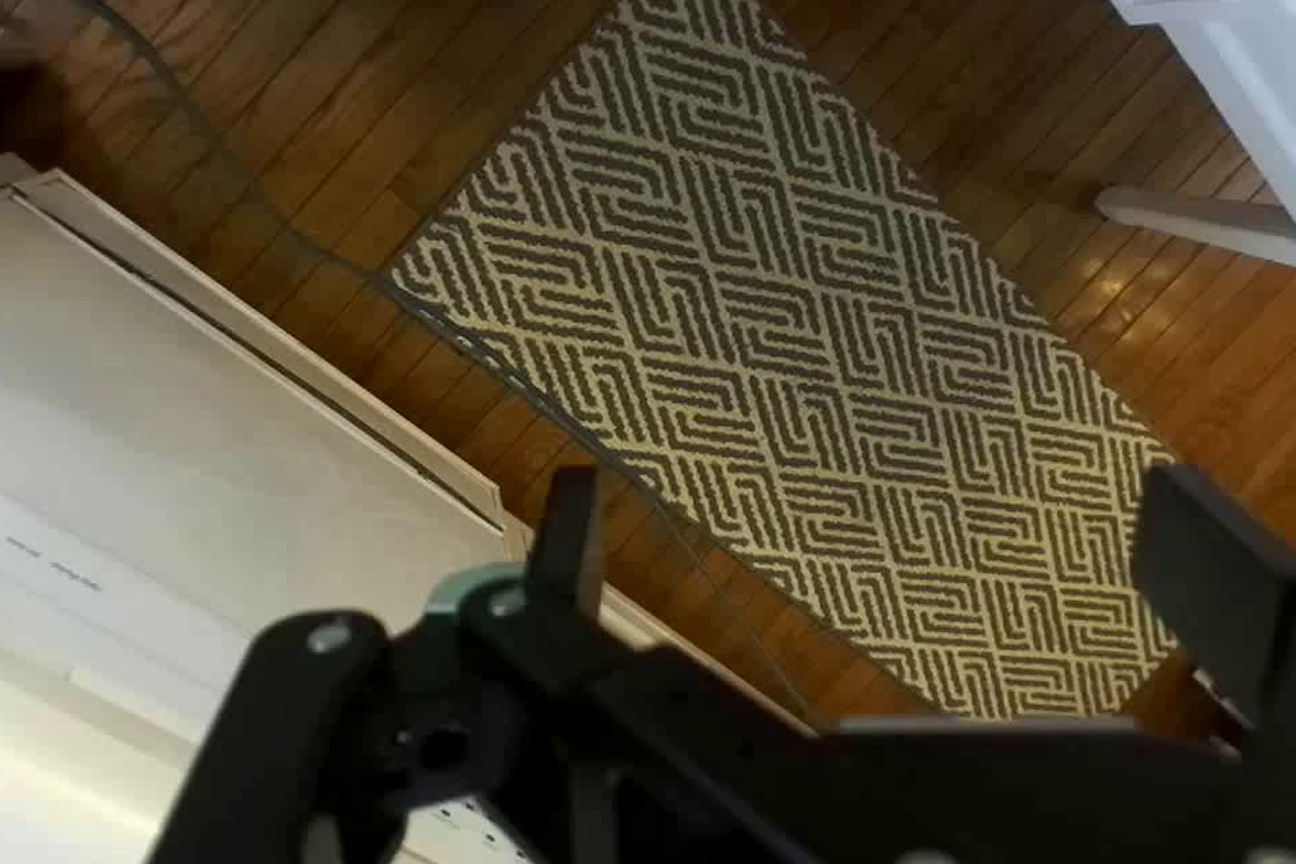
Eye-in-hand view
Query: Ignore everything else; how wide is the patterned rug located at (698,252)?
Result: 0.591 m
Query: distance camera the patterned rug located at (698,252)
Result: 1.392 m
